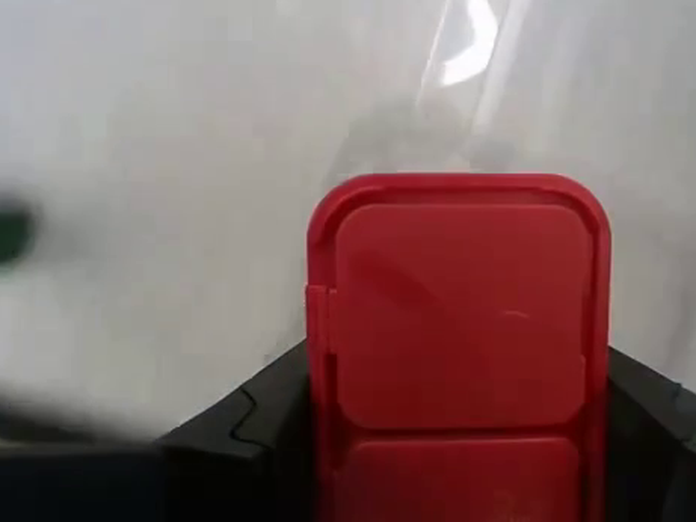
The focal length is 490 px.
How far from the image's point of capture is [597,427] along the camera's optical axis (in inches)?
2.91

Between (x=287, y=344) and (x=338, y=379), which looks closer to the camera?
(x=338, y=379)

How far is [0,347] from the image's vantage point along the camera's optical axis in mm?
323

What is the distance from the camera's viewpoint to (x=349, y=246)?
0.244 ft

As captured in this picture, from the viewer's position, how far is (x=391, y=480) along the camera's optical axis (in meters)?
0.074

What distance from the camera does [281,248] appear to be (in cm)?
31.1

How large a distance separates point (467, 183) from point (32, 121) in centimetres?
32.1

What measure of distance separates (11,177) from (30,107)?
0.043 metres

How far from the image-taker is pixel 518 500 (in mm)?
73

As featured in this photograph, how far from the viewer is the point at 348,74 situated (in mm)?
301

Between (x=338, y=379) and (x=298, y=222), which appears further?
(x=298, y=222)

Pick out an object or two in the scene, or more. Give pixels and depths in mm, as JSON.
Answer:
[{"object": "square lid", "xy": [597, 368], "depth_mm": 72}, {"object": "red square-topped spice container", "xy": [459, 319], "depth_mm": 72}]

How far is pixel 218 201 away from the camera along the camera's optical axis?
1.018 feet

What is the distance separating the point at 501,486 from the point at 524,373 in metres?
0.018

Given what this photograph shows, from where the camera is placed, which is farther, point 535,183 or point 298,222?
point 298,222

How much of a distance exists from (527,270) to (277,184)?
25.1cm

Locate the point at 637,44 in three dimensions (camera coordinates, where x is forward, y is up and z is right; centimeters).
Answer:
(29.0, 13.7, 18.3)

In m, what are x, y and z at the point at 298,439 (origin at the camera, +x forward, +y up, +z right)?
(0.074, -0.027, -0.007)
